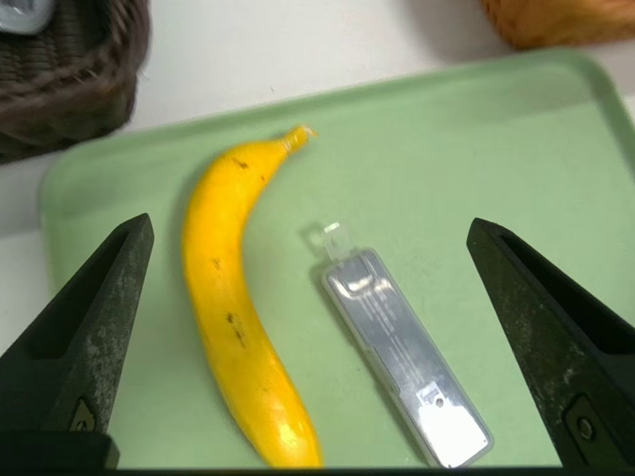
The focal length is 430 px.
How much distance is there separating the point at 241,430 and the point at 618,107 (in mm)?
320

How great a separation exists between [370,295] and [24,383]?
195mm

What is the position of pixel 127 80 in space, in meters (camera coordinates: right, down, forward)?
(-0.079, -0.066, 0.171)

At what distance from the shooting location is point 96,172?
253 mm

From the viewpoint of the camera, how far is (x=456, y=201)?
0.924 ft

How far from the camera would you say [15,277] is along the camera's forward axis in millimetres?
233

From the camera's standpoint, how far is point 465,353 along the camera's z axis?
25.7 centimetres

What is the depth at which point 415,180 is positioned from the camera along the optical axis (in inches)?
11.10

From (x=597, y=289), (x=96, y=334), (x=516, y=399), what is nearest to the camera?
(x=96, y=334)

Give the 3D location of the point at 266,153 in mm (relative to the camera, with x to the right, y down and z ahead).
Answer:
(-30, -49, 244)

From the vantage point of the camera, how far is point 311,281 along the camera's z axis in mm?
255

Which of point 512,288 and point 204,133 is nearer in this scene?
point 512,288

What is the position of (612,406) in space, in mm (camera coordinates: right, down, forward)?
(48, 28, 73)

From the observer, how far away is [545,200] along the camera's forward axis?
29.1 cm

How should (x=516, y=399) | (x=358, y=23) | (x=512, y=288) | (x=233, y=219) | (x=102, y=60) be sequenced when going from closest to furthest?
(x=512, y=288), (x=102, y=60), (x=233, y=219), (x=516, y=399), (x=358, y=23)

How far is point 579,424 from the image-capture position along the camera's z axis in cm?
8.2

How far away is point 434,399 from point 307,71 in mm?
222

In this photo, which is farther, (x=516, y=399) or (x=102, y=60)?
(x=516, y=399)

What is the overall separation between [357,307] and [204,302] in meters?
0.085

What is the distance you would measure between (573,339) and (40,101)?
0.190 m

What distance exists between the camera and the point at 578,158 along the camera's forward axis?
0.302 m

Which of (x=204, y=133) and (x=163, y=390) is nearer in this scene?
(x=163, y=390)

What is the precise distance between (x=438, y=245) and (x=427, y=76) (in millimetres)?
116
